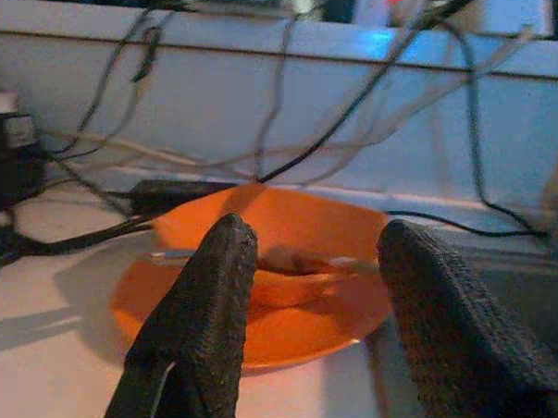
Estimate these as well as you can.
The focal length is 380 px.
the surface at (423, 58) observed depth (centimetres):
40.9
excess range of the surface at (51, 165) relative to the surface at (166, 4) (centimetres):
7.6
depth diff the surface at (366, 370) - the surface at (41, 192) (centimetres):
-23.7
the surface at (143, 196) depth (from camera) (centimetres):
45.7
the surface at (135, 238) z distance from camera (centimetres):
40.7
